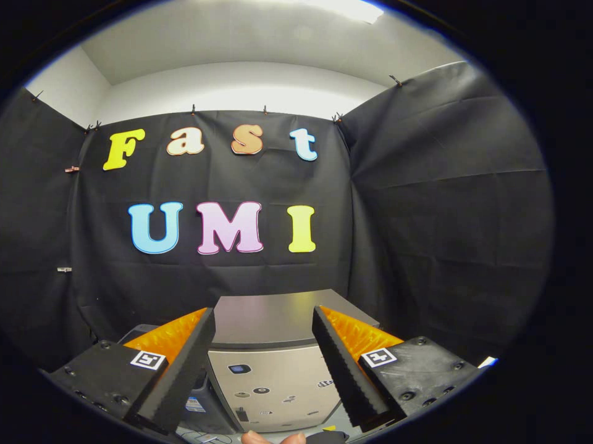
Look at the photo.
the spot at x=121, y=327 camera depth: 631mm
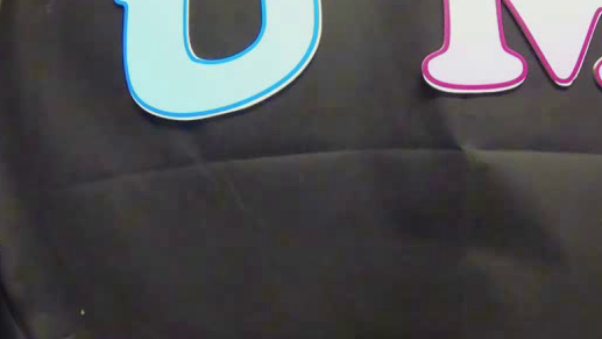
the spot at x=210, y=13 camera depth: 465mm
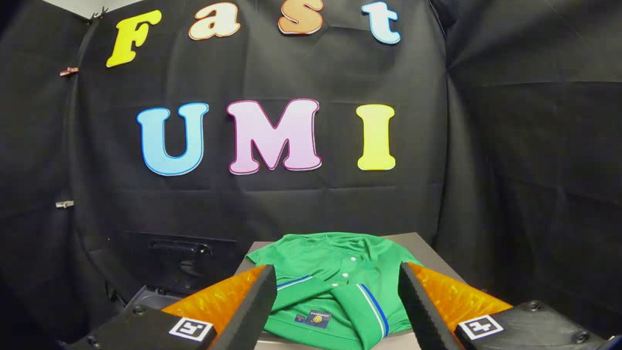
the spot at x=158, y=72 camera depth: 880mm
